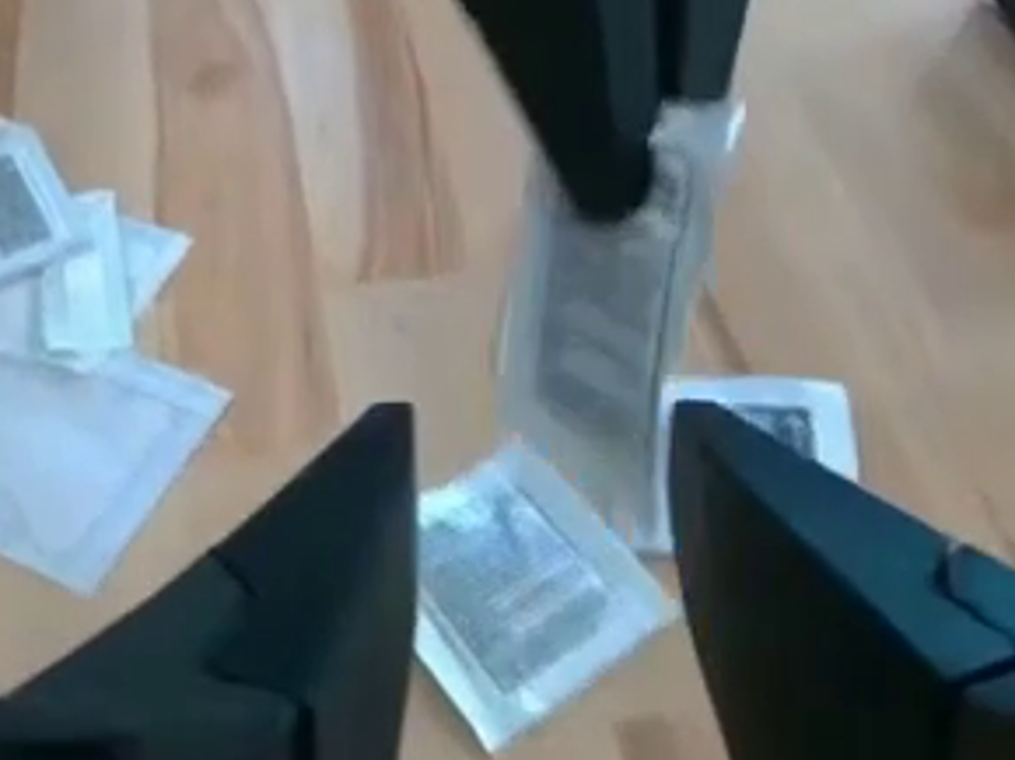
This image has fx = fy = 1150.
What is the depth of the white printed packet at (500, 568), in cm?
25.7
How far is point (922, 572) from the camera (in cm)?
7.1
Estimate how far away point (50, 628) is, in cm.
24.5
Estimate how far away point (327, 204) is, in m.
0.33
